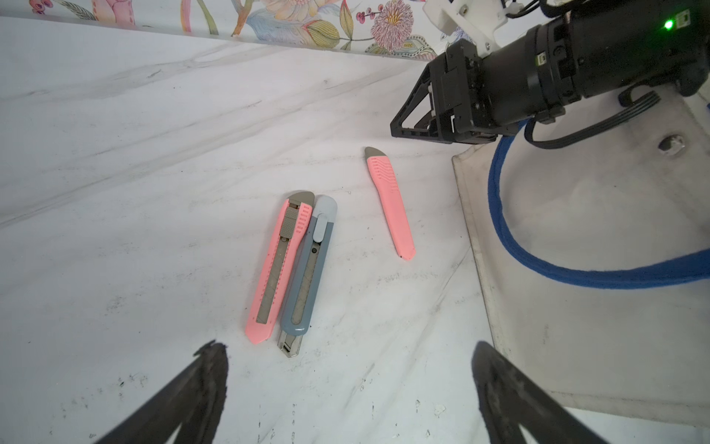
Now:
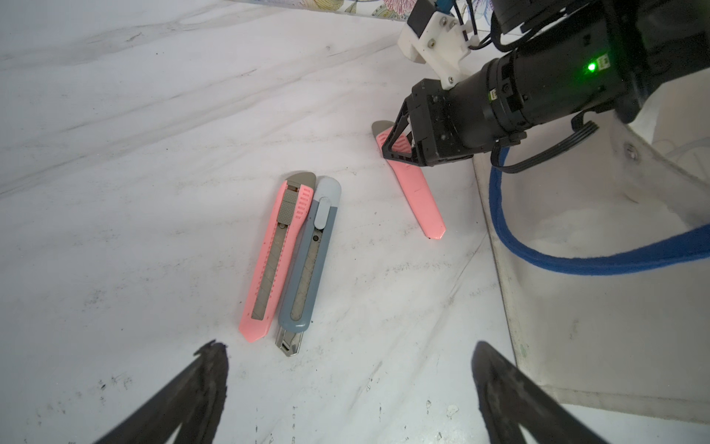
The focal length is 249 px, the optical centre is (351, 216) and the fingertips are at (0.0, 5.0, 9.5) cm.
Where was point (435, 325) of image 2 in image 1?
[423, 330]
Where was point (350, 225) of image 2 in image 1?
[345, 238]
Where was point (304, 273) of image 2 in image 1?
[304, 282]
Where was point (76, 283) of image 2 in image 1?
[100, 290]
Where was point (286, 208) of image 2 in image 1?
[288, 223]
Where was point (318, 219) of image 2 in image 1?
[316, 234]
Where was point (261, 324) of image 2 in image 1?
[265, 328]
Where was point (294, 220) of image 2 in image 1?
[294, 234]
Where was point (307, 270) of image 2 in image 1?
[306, 279]
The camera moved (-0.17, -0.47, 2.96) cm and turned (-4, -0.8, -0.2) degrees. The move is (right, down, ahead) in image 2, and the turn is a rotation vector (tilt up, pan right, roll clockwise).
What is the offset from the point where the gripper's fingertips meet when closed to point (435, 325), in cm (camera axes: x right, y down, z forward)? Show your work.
Match in image 1: (423, 330)
Lens distortion: small, but non-square pixels can throw off triangulation
Depth by eye ≈ 25.6 cm
Right of the camera ≈ 8.6 cm
Down from the camera ≈ 10.5 cm
From the fingertips = (right, down, depth) − fingertips = (8.6, 10.5, 25.6) − (0.0, 5.0, 9.5) = (8.6, 5.5, 16.1) cm
Is that point where the fingertips would close? no
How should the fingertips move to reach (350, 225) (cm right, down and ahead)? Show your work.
Match in image 1: (345, 238)
Lens distortion: small
Without the rotation = (345, 238) rotated by (4, 0.8, 0.2) degrees = (348, 221)
Shift in y = 221 − 225 = -4 px, too small to triangulate
Depth by eye ≈ 27.2 cm
Right of the camera = (x − centre x) × depth ÷ focal length = (350 − 351) × 27.2 ÷ 249 = -0.1 cm
Down from the camera = (y − centre y) × depth ÷ focal length = (225 − 216) × 27.2 ÷ 249 = 1.0 cm
From the fingertips = (right, down, depth) − fingertips = (-0.1, 1.0, 27.2) − (0.0, 5.0, 9.5) = (-0.1, -4.0, 17.7) cm
Is that point where the fingertips would close? no
